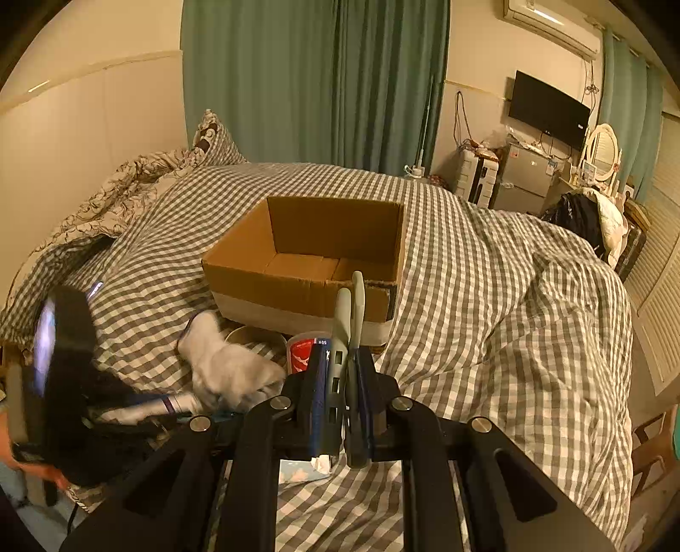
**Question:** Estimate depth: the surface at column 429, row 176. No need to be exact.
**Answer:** 1.91 meters

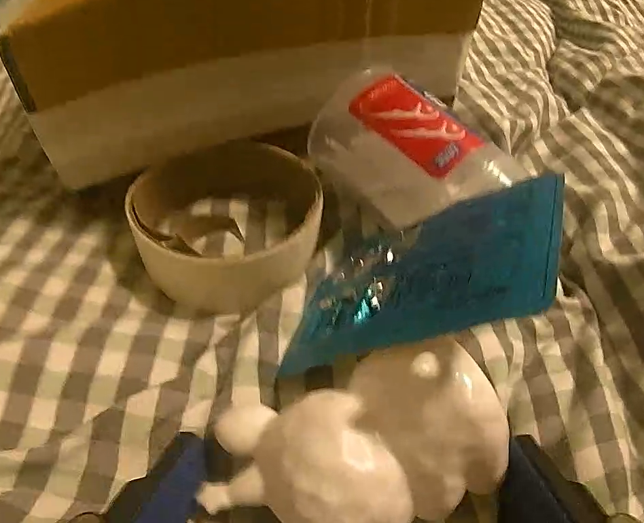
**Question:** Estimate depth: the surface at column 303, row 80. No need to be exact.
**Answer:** 0.18 meters

